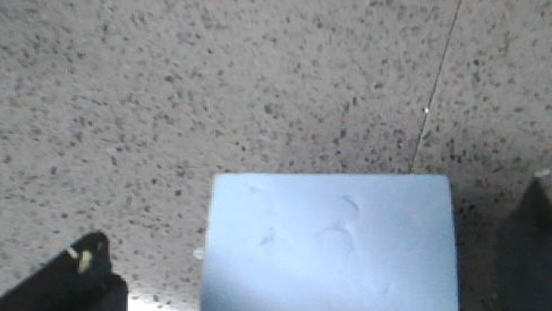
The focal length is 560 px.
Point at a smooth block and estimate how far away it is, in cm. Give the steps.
Pixel: (329, 271)
Edge pixels: (202, 287), (457, 287)
Size in pixels = 457 − 202 = 255 px
Physical size ≈ 6.0 cm
Depth = focal length × physical size ÷ size in pixels = 560 × 6.0 ÷ 255 = 13.2 cm
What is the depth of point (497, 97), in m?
0.200
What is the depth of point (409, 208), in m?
0.135
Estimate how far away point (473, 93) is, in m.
0.201
